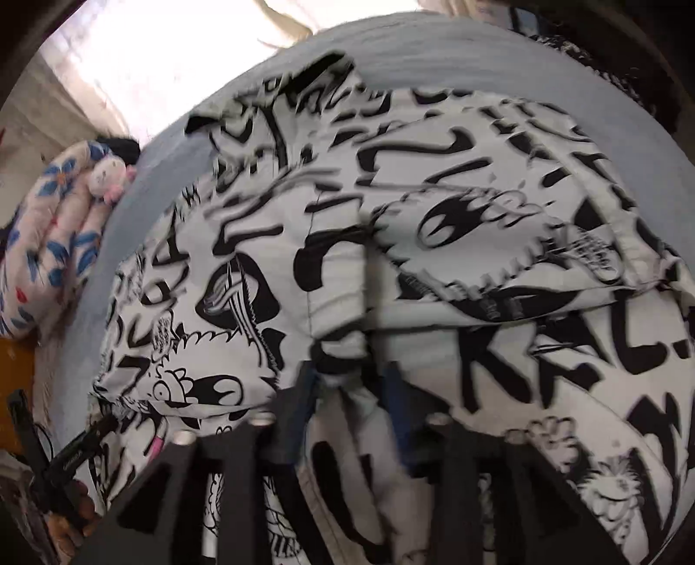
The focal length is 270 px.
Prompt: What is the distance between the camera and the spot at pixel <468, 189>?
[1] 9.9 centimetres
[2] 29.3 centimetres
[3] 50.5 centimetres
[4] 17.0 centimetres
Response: 4

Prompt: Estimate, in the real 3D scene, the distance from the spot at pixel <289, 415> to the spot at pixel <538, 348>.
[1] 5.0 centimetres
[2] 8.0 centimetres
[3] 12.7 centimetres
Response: 3

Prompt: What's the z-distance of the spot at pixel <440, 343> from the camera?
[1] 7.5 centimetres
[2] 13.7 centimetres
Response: 2

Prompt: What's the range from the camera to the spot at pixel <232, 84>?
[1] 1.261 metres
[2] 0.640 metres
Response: 2

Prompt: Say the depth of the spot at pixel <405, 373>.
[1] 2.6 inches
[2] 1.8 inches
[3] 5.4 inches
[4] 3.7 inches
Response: 3

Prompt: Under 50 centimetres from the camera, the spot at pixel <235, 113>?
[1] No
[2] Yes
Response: 2

